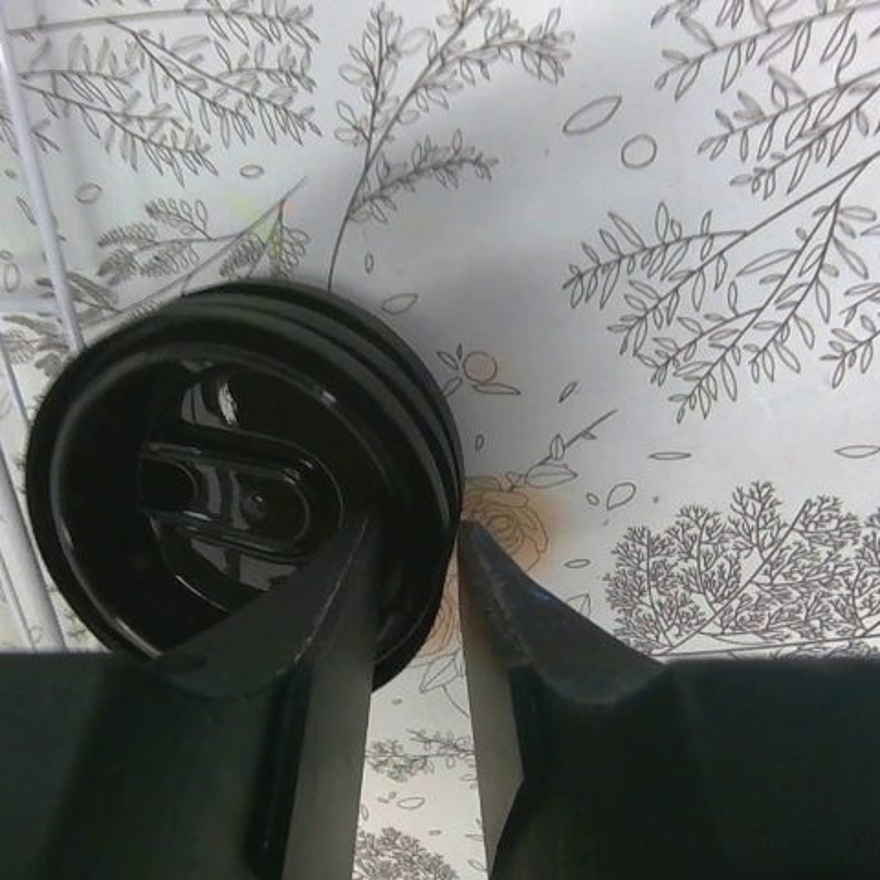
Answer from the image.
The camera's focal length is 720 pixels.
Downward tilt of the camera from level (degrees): 60
